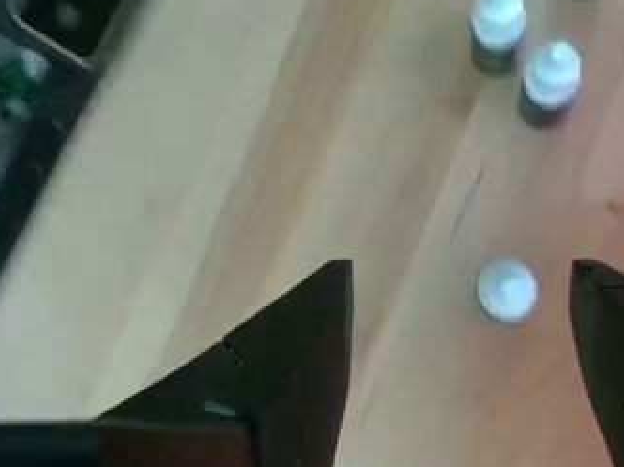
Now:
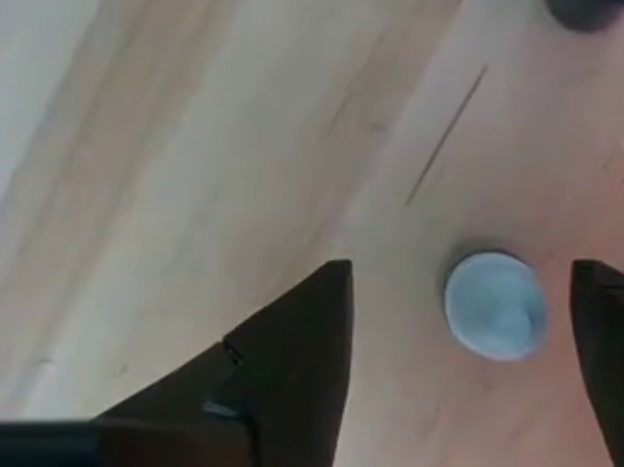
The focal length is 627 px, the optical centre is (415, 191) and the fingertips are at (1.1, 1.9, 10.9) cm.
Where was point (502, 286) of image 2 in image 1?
[511, 277]
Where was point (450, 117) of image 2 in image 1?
[471, 186]
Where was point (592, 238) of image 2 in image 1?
[571, 252]
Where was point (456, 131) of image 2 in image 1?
[476, 195]
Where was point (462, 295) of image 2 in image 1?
[487, 286]
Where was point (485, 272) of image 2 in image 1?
[500, 271]
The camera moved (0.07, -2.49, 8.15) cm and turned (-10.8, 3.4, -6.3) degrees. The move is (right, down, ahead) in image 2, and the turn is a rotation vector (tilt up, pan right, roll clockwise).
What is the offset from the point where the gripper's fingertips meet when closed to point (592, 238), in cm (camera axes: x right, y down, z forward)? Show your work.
In image 1: (571, 252)
Lens distortion: small
Corrected for the turn = (571, 252) rotated by (10.8, -3.4, 6.3) degrees = (531, 148)
Disparity in y = 148 - 238 = -90 px
Pixels from centre = 148 - 191 = -43 px
Depth = (focal length * move down - pixels from centre * move ahead) / disparity = (627 * (-2.49) - (-43) * 8.15) / (-90) = (-1561.23 - (-350.45)) / (-90) = -1210.78 / (-90) = 13.5 cm
Right of the camera = (x - centre x) * depth / focal length = (592 - 415) * 13.5 / 627 = 3.8 cm
Down from the camera = (y - centre y) * depth / focal length = (238 - 191) * 13.5 / 627 = 1.0 cm
From the fingertips = (right, down, depth) - fingertips = (3.8, 1.0, 13.5) - (1.1, 1.9, 10.9) = (2.7, -0.9, 2.6) cm
If I closed now, would that point be between the fingertips? no
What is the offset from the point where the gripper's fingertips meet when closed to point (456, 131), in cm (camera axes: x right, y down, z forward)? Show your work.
In image 1: (476, 195)
Lens distortion: small
Corrected for the turn = (476, 195) rotated by (10.8, -3.4, 6.3) degrees = (445, 81)
Disparity in y = 81 - 131 = -50 px
Pixels from centre = 81 - 191 = -110 px
Depth = (focal length * move down - pixels from centre * move ahead) / disparity = (627 * (-2.49) - (-110) * 8.15) / (-50) = (-1561.23 - (-896.5)) / (-50) = -664.73 / (-50) = 13.3 cm
Right of the camera = (x - centre x) * depth / focal length = (456 - 415) * 13.3 / 627 = 0.9 cm
Down from the camera = (y - centre y) * depth / focal length = (131 - 191) * 13.3 / 627 = -1.3 cm
From the fingertips = (right, down, depth) - fingertips = (0.9, -1.3, 13.3) - (1.1, 1.9, 10.9) = (-0.2, -3.2, 2.4) cm
If I closed now, would that point be between the fingertips? no
